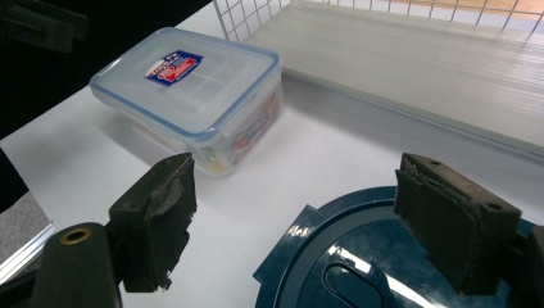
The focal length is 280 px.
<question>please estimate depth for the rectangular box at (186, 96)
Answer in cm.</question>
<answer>24.8 centimeters</answer>
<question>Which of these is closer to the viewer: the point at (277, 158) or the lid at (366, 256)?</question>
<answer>The lid at (366, 256)</answer>
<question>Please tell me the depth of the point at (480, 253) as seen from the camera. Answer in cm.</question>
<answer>6.6 centimeters</answer>
